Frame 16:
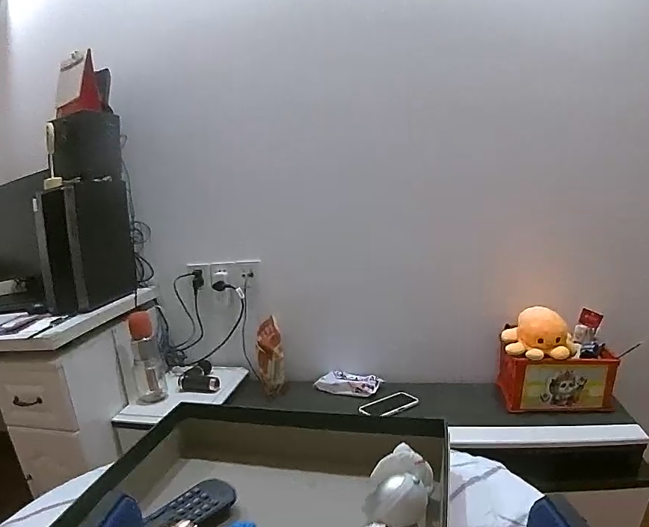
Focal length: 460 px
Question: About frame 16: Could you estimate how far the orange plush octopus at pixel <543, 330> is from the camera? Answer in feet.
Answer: 3.5

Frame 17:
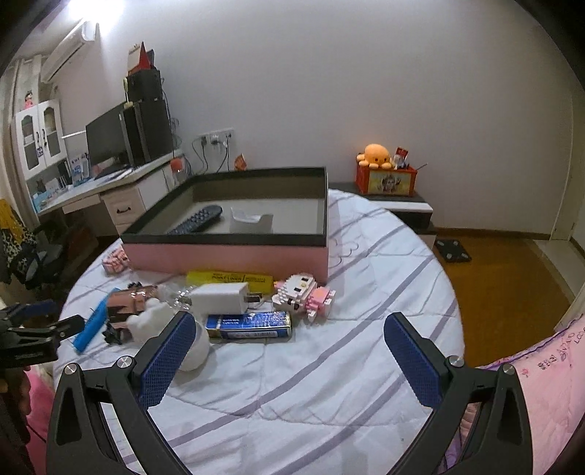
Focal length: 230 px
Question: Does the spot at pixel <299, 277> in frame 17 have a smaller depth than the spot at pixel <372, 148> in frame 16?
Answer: Yes.

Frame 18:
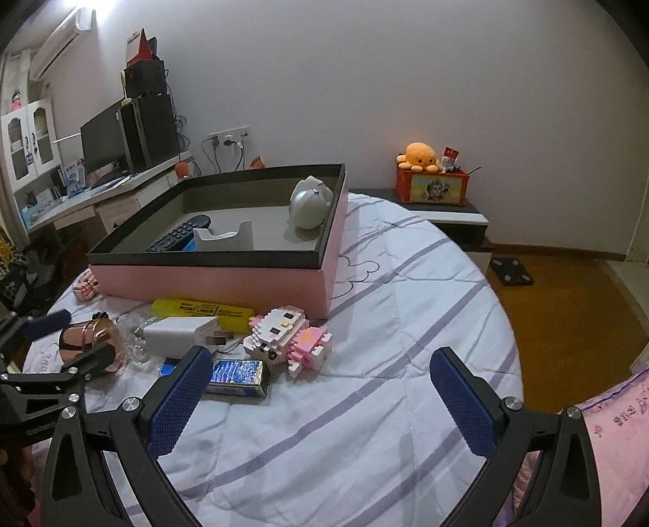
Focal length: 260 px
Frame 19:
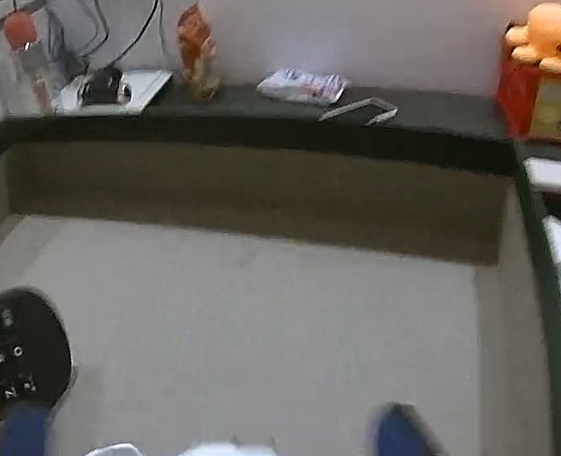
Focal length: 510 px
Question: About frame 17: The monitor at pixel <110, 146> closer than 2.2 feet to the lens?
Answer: No.

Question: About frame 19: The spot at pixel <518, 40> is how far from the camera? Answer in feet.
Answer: 2.9

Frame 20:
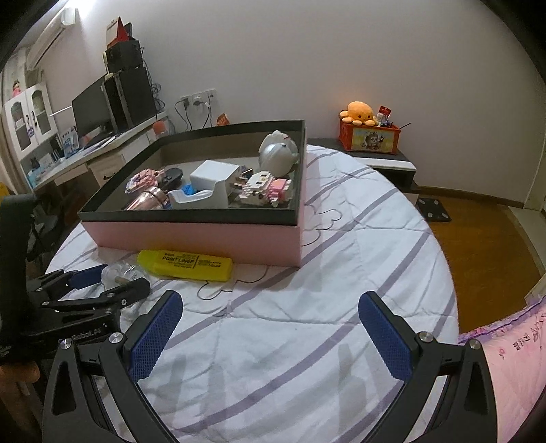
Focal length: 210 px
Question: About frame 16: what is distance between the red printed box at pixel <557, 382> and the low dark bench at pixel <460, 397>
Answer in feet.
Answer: 0.9

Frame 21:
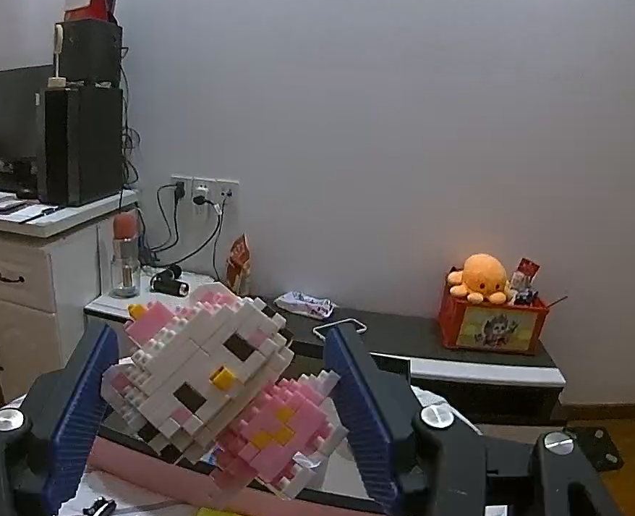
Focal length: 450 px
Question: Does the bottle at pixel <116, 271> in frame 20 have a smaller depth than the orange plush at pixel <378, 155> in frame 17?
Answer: Yes.

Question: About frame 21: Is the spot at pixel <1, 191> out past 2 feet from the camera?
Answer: Yes.

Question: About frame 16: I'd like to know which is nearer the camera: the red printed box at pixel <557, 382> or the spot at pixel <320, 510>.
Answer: spot at pixel <320, 510>

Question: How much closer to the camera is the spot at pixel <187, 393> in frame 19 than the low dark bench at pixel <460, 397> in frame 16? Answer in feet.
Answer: 3.4

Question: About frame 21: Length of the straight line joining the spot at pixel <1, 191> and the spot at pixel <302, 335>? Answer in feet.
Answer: 3.7

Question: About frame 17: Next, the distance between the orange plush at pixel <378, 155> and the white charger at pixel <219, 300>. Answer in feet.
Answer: 3.7

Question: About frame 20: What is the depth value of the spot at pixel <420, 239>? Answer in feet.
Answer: 0.6

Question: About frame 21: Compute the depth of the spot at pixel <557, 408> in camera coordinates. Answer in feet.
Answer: 3.9

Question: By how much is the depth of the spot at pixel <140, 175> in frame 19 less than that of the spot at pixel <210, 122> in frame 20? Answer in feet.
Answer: 2.9

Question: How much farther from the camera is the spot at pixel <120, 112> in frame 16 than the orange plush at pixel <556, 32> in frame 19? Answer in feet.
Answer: 1.8

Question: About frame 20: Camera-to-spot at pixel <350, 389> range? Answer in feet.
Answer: 0.3

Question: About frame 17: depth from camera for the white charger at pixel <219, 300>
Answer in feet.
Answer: 0.6

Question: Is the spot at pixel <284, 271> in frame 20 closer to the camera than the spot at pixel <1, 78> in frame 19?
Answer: Yes.

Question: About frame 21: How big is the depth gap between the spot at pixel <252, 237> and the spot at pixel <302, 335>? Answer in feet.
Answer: 0.6

